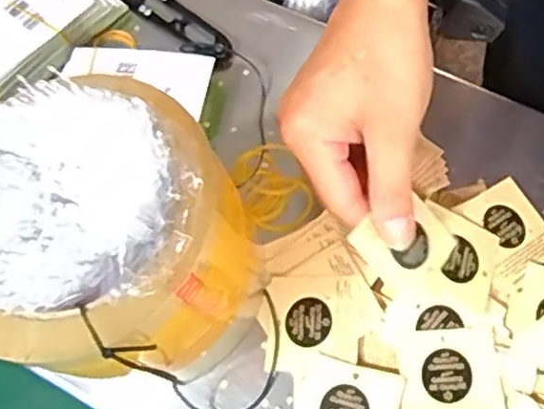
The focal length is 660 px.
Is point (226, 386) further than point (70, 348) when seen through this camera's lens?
Yes

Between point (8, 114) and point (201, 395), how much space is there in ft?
0.542

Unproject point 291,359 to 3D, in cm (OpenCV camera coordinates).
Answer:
(1.1, 7.2, 33.1)

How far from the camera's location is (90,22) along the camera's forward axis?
40.1 centimetres

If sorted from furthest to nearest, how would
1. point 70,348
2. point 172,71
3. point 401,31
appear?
1. point 172,71
2. point 401,31
3. point 70,348

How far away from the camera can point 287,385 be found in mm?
330

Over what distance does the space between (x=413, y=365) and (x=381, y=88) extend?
0.429 ft

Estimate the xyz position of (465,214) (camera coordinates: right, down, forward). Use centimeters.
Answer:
(9.9, 0.5, 33.2)

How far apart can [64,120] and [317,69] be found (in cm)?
10.3

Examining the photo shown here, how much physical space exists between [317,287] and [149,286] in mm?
122

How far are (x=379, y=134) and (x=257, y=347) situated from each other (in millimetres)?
126

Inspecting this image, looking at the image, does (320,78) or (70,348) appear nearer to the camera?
(70,348)

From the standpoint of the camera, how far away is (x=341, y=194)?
11.44 inches

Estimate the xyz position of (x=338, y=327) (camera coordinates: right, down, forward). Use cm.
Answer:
(3.3, 5.8, 32.8)

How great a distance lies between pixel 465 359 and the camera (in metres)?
0.311

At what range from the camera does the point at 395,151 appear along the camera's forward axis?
278mm

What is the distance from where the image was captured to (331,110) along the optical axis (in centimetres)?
27.5

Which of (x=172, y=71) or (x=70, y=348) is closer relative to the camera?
(x=70, y=348)

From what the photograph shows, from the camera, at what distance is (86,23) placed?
0.399m

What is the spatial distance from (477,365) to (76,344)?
0.175 m

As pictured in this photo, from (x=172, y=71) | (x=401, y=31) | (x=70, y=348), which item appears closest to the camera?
(x=70, y=348)

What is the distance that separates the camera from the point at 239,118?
15.15 inches

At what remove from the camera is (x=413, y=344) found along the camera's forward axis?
0.318 meters
